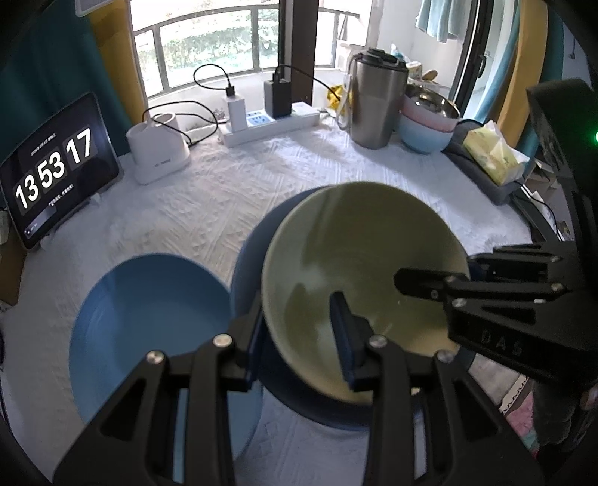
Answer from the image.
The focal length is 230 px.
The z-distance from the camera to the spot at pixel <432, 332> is 0.112m.
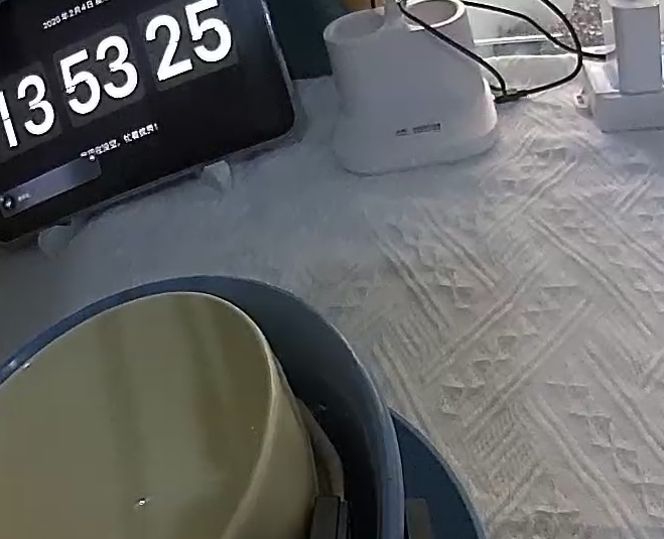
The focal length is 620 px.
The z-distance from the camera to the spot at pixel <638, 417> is 0.208m.
